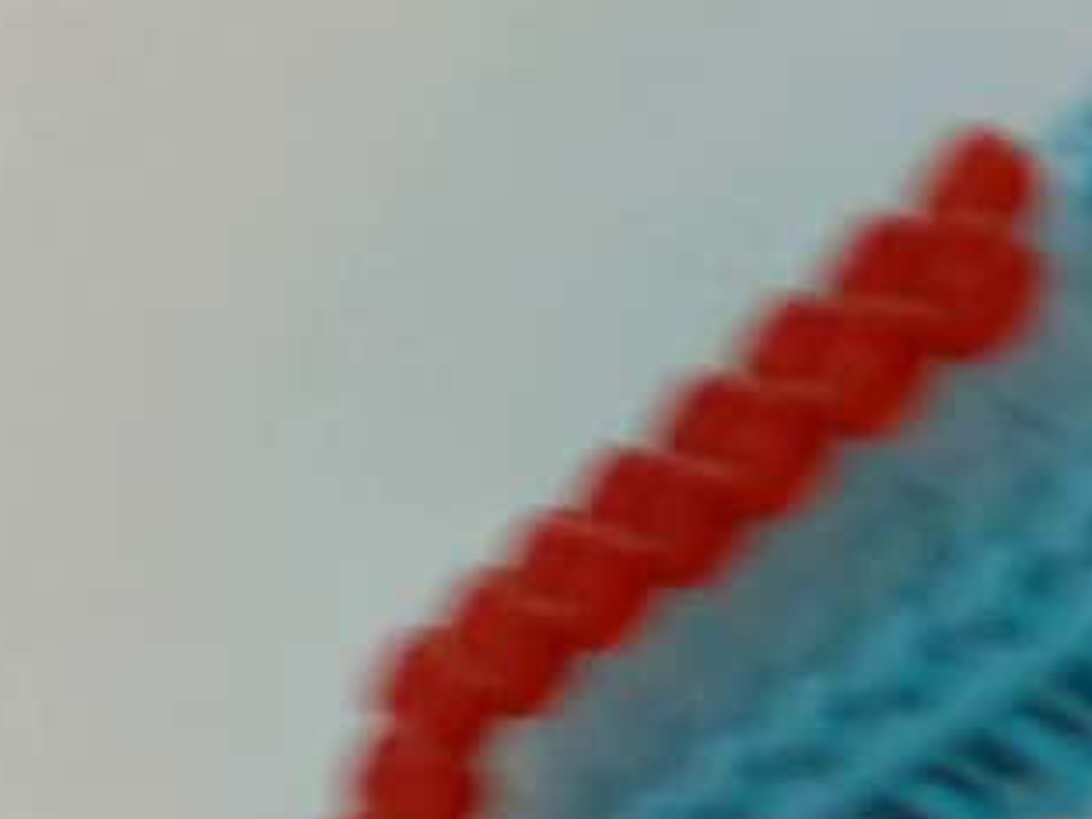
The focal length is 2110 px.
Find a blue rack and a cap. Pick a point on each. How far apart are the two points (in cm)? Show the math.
Blue rack: at (978, 712), depth ≈ 44.6 cm
Cap: at (988, 169), depth ≈ 44.6 cm
Difference across the image ≈ 11.5 cm
Depth difference = 44.6 − 44.6 = 0.0 cm
Distance = √(difference across the image² + depth difference²) = √(11.5² + 0.0²) = 11.5 cm
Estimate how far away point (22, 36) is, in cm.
65.0
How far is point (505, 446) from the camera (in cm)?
74.1
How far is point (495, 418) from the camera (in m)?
0.733
